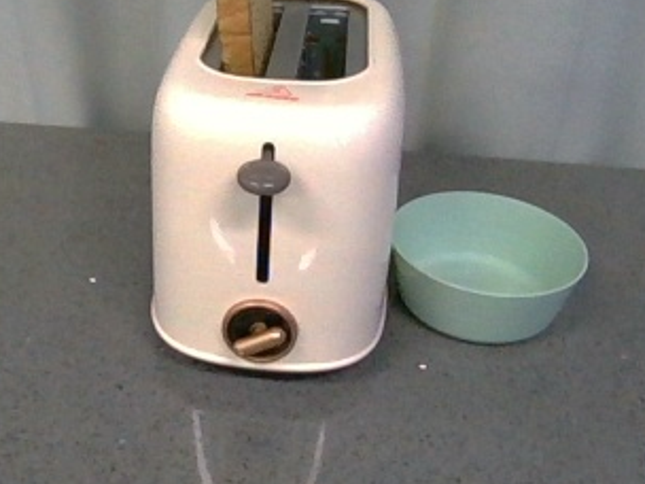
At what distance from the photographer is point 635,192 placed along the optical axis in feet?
2.358

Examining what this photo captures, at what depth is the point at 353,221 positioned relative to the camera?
41.7 cm

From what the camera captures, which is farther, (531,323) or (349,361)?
(531,323)

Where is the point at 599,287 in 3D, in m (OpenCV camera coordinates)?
(0.183, 0.031, 0.587)

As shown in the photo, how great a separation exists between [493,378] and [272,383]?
12.6 cm

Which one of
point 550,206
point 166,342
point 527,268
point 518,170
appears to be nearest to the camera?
point 166,342

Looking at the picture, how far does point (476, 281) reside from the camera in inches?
22.52

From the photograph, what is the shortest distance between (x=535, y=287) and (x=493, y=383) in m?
0.095

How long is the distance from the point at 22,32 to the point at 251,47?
336 millimetres

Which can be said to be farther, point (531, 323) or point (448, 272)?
point (448, 272)

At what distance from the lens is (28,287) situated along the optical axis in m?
0.535

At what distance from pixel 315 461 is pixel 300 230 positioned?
0.382 feet

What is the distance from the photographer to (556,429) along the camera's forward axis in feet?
1.512

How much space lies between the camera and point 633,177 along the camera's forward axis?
0.743 m

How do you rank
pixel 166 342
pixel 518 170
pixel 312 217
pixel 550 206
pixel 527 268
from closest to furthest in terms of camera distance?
pixel 312 217, pixel 166 342, pixel 527 268, pixel 550 206, pixel 518 170

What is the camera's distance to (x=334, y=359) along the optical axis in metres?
0.459

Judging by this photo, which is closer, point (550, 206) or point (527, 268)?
point (527, 268)

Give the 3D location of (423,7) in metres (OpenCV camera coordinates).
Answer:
(0.079, -0.186, 0.685)

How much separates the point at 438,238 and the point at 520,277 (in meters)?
0.059

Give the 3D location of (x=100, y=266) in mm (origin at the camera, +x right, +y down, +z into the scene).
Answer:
(-151, 16, 563)

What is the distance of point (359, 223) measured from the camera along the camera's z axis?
0.421 metres

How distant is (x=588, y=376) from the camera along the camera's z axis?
1.643 feet

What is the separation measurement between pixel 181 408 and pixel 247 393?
38 millimetres
